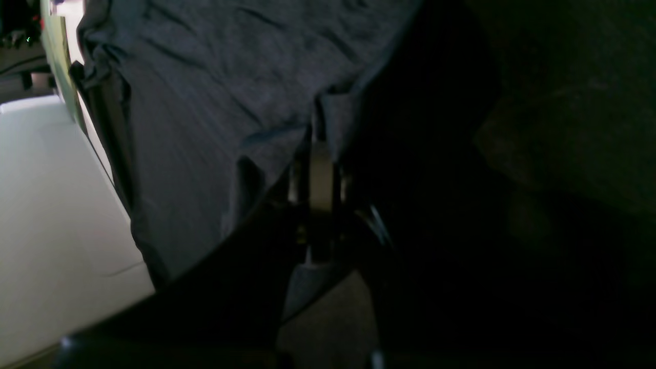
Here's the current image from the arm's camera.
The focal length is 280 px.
how far the spot at pixel (x=57, y=199) from the spot at pixel (x=228, y=16)
[1] 57cm
[2] 38cm
[3] 85cm
[3]
Depth reading at the spot at pixel (x=177, y=173)?
[1] 33cm
[2] 22cm
[1]
Tell me if the spot at pixel (x=34, y=253) is beyond 50cm from the camera.
[1] Yes
[2] No
[1]
